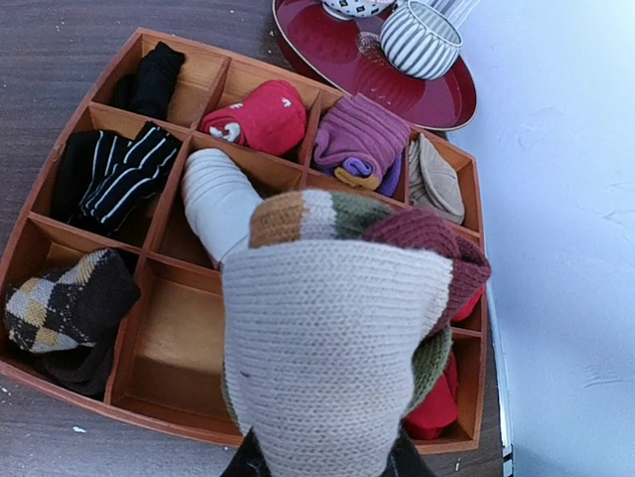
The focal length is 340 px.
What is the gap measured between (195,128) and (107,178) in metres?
0.068

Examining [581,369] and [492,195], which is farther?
[492,195]

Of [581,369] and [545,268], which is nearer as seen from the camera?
[581,369]

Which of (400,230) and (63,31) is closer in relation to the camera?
(400,230)

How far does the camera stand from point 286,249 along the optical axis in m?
0.061

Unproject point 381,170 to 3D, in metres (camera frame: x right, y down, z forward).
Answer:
(0.045, -0.049, 0.246)

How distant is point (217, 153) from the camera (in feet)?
0.695

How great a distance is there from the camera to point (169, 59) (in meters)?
0.227

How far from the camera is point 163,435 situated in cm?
17.7

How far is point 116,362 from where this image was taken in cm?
14.5

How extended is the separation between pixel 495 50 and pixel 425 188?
0.970 ft

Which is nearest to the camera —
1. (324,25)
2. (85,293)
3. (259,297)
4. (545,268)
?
(259,297)

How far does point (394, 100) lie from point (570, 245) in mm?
259

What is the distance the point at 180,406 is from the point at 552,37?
52.7 centimetres

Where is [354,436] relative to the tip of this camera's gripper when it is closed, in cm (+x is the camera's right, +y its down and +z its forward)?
(0.5, -1.7, -3.6)

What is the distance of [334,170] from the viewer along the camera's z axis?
0.233m

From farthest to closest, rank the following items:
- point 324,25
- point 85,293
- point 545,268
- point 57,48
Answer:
point 324,25, point 545,268, point 57,48, point 85,293

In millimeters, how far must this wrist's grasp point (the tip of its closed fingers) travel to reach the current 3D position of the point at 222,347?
139

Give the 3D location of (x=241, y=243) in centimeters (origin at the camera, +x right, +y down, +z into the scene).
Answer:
(-4.8, 0.5, 19.6)

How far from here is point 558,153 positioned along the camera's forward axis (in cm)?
30.9

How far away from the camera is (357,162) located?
22.4 centimetres

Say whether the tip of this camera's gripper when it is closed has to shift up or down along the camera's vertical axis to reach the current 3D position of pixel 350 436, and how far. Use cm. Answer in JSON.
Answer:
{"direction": "up", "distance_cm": 1.7}

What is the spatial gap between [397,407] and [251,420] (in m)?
0.030

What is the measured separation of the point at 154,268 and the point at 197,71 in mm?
175

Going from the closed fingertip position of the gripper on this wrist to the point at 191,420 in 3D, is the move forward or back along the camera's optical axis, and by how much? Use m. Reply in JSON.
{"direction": "forward", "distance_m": 0.075}

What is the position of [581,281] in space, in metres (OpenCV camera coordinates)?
(0.272, 0.048, 0.277)

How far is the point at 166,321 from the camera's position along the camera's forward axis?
0.204m
